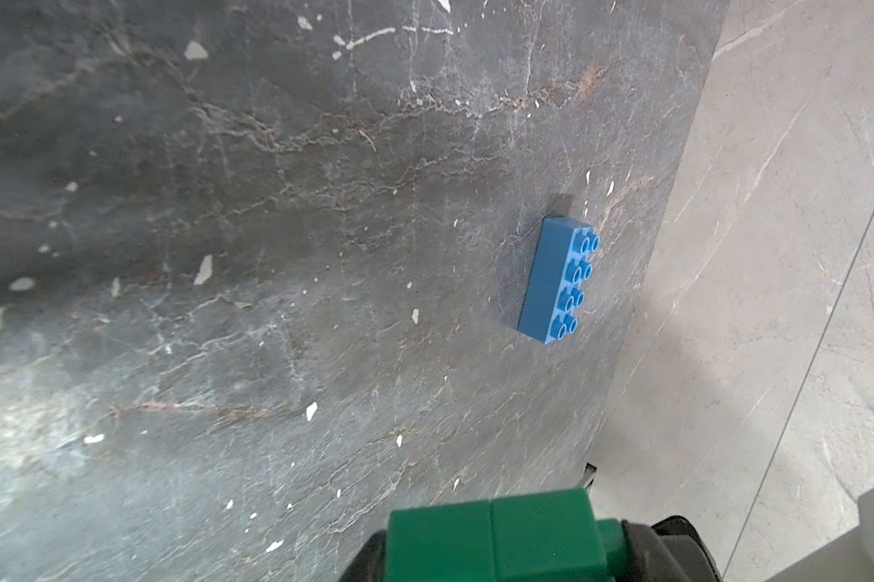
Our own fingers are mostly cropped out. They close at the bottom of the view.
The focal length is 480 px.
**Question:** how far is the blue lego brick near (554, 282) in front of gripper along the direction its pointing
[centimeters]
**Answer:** 16.8

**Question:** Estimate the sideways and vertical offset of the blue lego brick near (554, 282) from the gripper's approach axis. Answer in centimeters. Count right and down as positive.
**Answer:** 2.5, 2.4

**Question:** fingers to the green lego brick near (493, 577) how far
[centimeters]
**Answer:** 2.4

